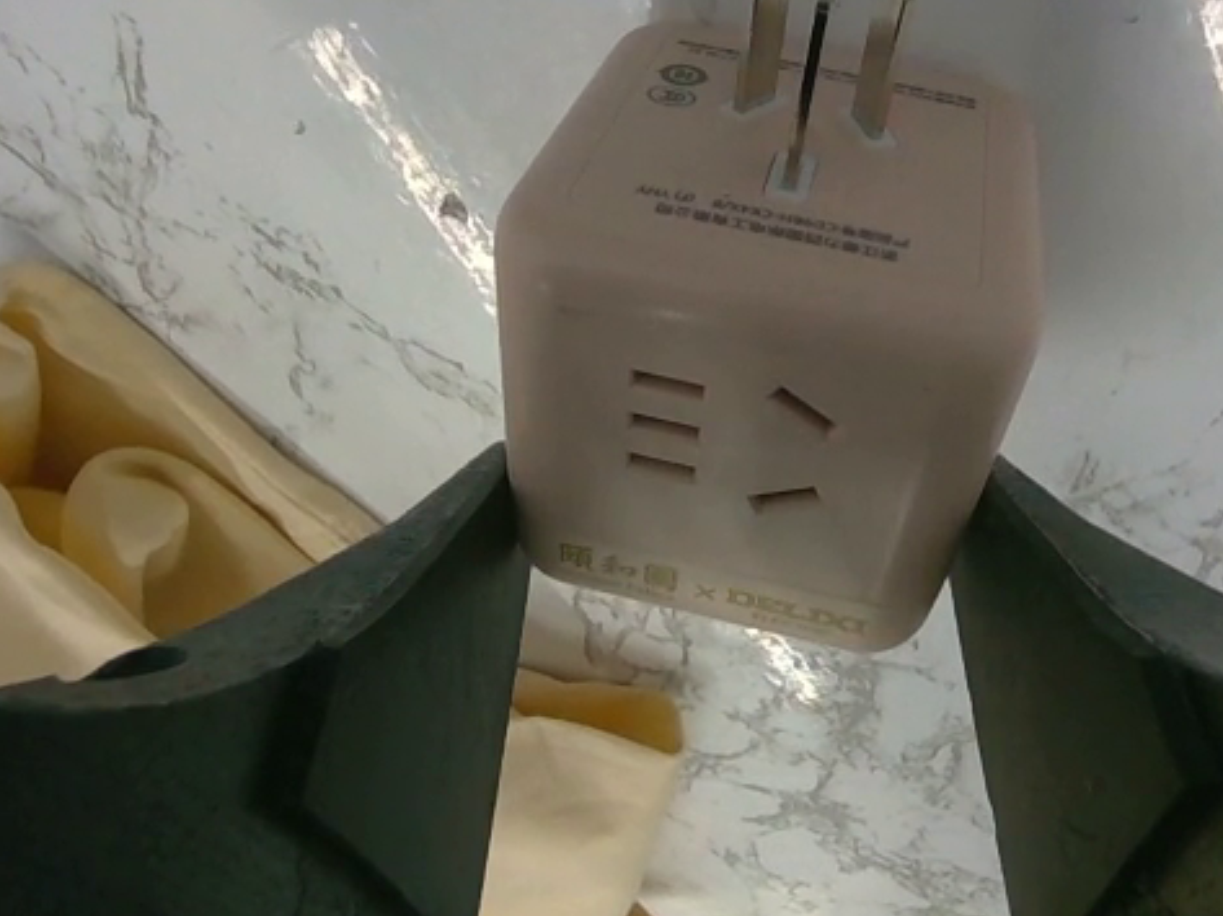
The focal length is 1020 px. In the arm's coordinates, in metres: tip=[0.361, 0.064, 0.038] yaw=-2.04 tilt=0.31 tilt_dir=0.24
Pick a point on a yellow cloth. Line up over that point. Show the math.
Yellow cloth: at (112, 511)
Going straight down, the gripper lands at: (739, 461)
Offset right in the picture ~ -0.133 m
Offset up in the picture ~ -0.047 m
Picture right, in the arm's axes = (cos(yaw), sin(yaw)) = (cos(-2.04), sin(-2.04)) = (-0.452, -0.892)
Picture up, in the arm's axes = (-sin(yaw), cos(yaw)) = (0.892, -0.452)
Move = offset right * picture right + offset up * picture up = -0.133 * (-0.452, -0.892) + (-0.047) * (0.892, -0.452) = (0.018, 0.140) m
Target = tip + move = (0.361, 0.064) + (0.018, 0.140) = (0.379, 0.204) m
Distance to move = sqrt(0.018**2 + 0.140**2) = 0.141 m
Lined up before moving (within 0.02 m)? 0.141 >= 0.02, so no
